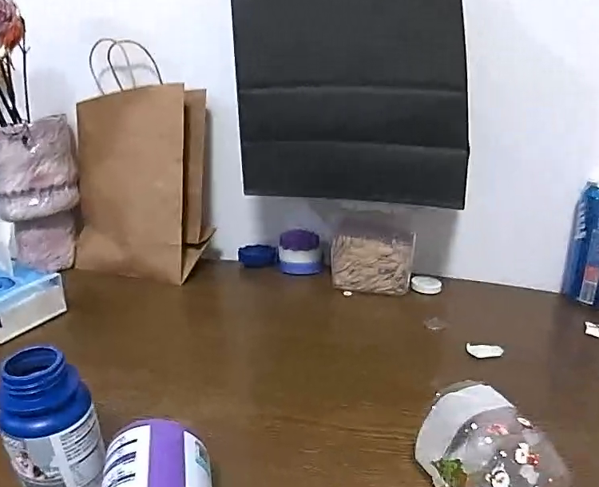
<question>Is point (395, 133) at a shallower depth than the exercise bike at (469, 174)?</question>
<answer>I'd need a view that shows the exercise bike, and this one doesn't.</answer>
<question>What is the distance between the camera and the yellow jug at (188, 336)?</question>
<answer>I can't spot any yellow jug.</answer>
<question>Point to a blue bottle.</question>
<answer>(50, 425)</answer>
